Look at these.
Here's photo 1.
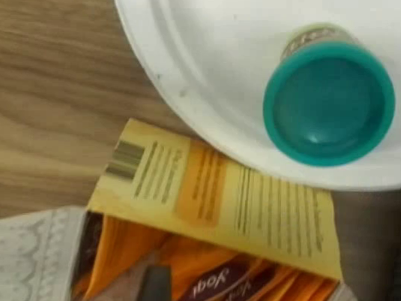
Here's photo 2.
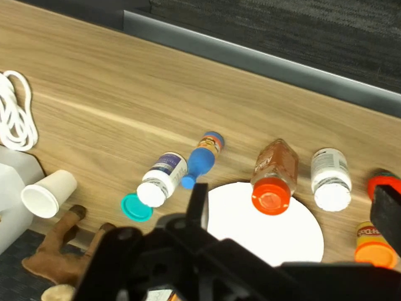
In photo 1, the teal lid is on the right.
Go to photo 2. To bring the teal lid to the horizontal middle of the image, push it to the right.
